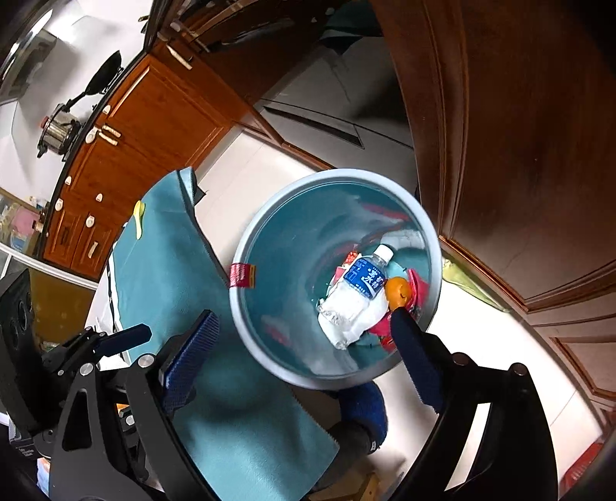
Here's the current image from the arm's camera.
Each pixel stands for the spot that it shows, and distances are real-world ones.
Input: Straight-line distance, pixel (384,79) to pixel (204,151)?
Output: ~1.181 meters
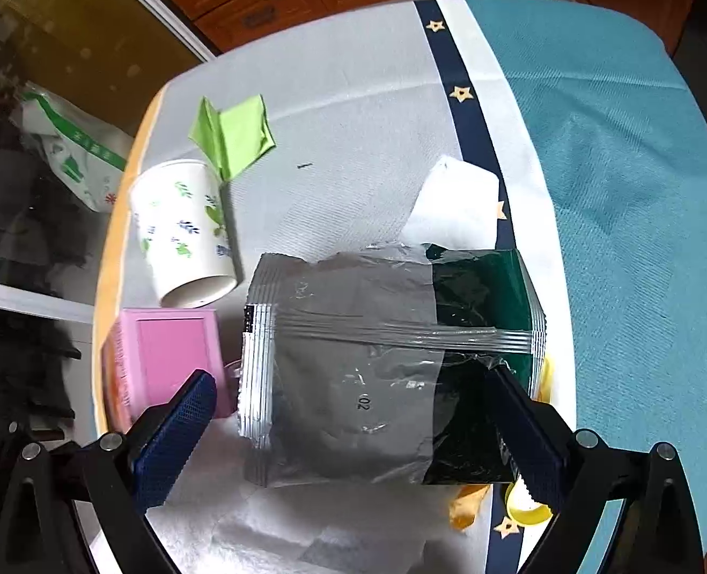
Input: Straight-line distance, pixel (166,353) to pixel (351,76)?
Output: ~0.229 meters
